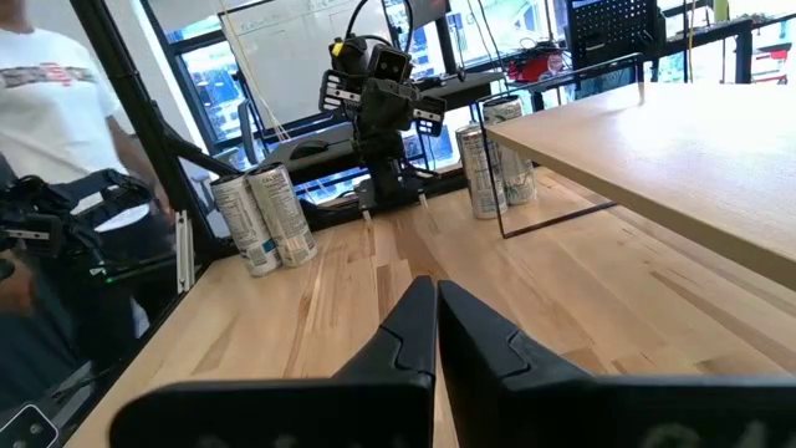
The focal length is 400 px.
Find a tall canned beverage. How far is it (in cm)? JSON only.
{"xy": [468, 135], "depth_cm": 56.4}
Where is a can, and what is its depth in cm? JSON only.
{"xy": [230, 188], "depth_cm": 58.1}
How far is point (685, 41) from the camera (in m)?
2.238
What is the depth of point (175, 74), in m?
3.420
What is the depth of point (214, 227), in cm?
79.7
